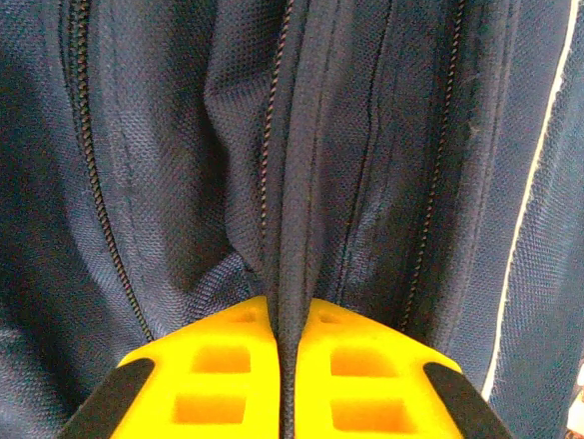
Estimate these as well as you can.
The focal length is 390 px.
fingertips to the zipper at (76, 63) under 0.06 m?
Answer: no
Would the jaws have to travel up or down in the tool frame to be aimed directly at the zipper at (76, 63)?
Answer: up
